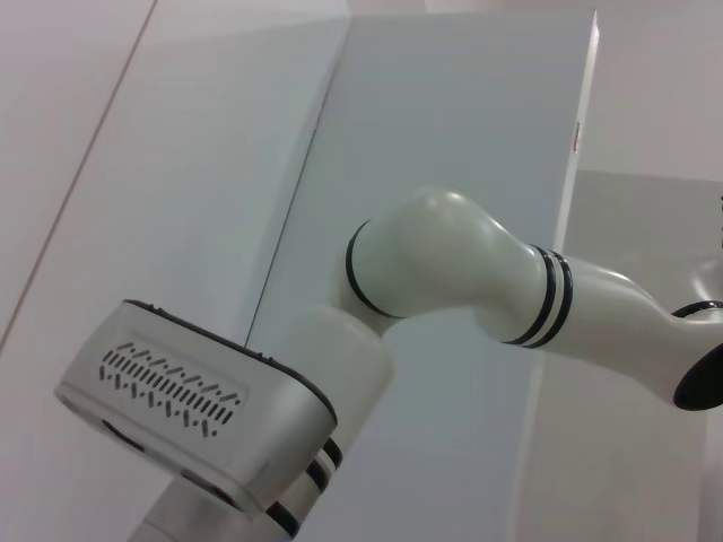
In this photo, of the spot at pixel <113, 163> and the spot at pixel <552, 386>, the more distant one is the spot at pixel <552, 386>.
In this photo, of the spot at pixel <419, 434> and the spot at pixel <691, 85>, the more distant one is the spot at pixel <691, 85>.
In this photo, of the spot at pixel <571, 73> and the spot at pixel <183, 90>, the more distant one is the spot at pixel <571, 73>.
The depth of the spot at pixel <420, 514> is 80.9 centimeters.
